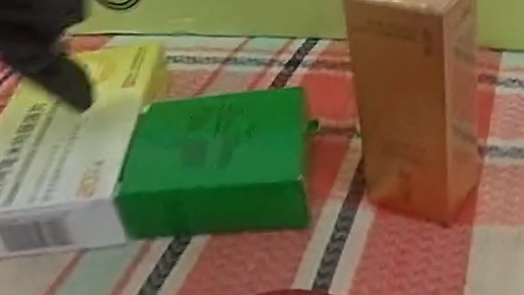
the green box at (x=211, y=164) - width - 6 cm.
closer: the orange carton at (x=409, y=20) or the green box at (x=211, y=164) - The orange carton.
